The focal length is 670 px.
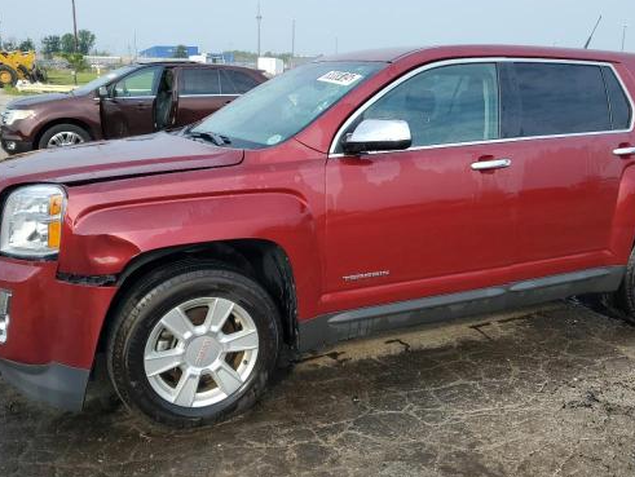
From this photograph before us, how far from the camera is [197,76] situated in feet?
33.5

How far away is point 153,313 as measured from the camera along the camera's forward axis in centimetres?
293

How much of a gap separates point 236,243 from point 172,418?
0.85m

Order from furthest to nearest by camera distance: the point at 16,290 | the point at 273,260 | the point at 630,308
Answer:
the point at 630,308 > the point at 273,260 > the point at 16,290

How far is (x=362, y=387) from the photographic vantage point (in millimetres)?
3586

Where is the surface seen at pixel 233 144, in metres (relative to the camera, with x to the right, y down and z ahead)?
(-0.44, -0.49, 3.49)

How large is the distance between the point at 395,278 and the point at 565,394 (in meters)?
1.10

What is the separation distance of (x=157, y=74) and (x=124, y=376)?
8.18 meters

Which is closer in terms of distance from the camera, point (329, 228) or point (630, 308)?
point (329, 228)

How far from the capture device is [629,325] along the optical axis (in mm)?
4538

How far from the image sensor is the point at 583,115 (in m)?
4.00

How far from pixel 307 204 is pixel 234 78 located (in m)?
7.73

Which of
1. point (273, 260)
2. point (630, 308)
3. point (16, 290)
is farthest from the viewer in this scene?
point (630, 308)

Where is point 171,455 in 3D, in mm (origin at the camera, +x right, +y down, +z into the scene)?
(-638, 949, 2951)

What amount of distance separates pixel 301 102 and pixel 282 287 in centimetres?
106

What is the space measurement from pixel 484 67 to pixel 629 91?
1.12 m

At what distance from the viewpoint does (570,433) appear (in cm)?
311

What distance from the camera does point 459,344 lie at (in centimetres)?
418

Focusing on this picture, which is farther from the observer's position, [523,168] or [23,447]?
[523,168]

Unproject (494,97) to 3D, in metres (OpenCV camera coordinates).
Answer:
(1.00, -0.79, 3.75)

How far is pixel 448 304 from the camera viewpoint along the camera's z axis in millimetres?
3625

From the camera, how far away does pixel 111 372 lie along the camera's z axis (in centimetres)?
297

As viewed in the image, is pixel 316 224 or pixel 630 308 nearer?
pixel 316 224
